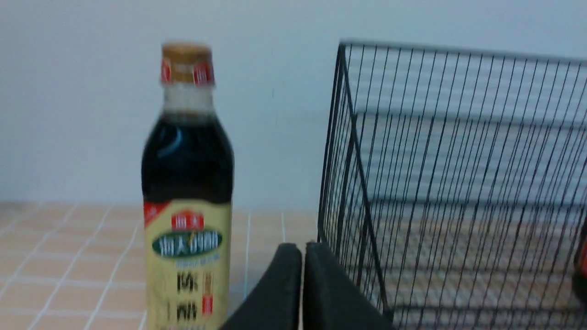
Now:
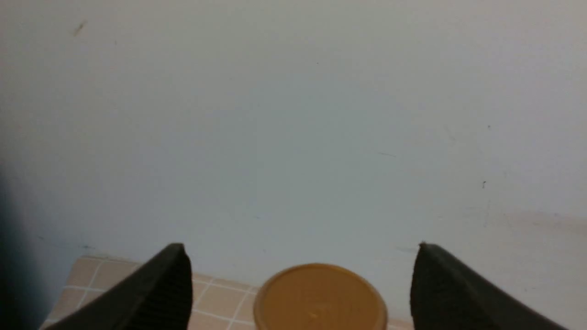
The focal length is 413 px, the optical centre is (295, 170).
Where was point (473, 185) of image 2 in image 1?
[263, 88]
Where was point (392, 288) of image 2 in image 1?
hidden
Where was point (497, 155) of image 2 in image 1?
[274, 67]
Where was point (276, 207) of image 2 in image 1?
[128, 119]
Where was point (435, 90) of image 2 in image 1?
[234, 25]
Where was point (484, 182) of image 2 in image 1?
[269, 86]
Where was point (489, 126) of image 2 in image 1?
[267, 49]
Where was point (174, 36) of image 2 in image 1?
out of view
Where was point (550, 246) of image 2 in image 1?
[309, 124]
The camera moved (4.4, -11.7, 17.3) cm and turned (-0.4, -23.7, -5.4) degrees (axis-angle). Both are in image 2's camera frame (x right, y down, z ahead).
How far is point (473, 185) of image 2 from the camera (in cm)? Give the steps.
In image 1: (263, 88)
Lens distortion: small
With the camera's turn undone = (263, 88) rotated by (0.4, 23.7, 5.4) degrees = (448, 86)
Shift in y = 86 − 185 = -99 px
Pixels from centre = 86 − 170 = -84 px
Depth = (focal length × move down − pixels from centre × move ahead) / shift = (413 × (-11.7) − (-84) × 17.3) / (-99) = (-4832.1 − (-1453.2)) / (-99) = -3378.9 / (-99) = 34.1 cm
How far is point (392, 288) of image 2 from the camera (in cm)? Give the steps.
In image 1: hidden, so can't triangulate
Depth ≈ 41.0 cm
